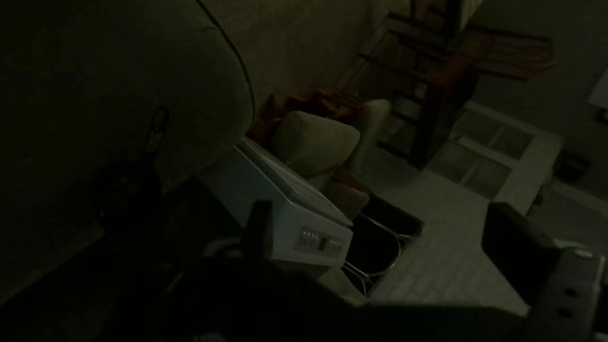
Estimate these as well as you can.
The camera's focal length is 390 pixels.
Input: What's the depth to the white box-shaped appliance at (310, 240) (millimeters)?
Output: Somewhere near 804 mm.
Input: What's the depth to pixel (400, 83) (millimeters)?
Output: Somewhere near 2920 mm.
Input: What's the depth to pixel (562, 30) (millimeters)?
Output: Somewhere near 2496 mm.
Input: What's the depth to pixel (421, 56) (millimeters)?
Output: Somewhere near 2694 mm.
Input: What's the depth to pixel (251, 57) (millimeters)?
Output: Somewhere near 1585 mm.
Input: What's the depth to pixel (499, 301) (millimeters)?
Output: Somewhere near 2062 mm.
